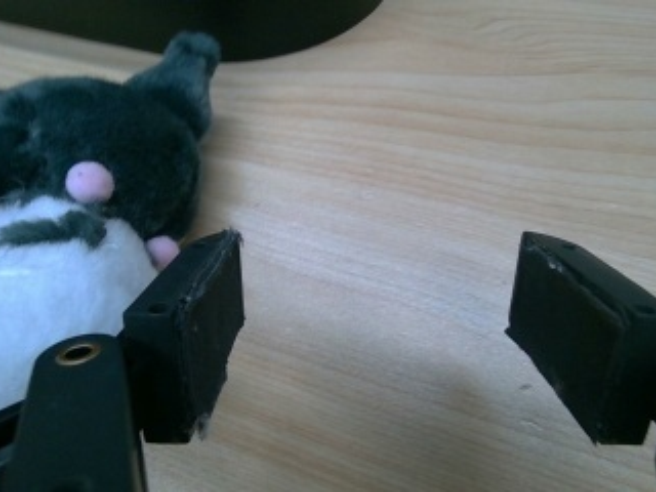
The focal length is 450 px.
**What's the depth to point (333, 222)?**
roughly 150 millimetres

**How far away from the viewer does point (60, 265) sit?**
roughly 94 millimetres

**Check: point (119, 130) nearer than 210 millimetres to camera? True or false?**
true

**Measure how far point (60, 265) and point (470, 429) are from each other.**
roughly 104 millimetres

**Estimate how far from the lens point (470, 429) is.**
roughly 114 millimetres

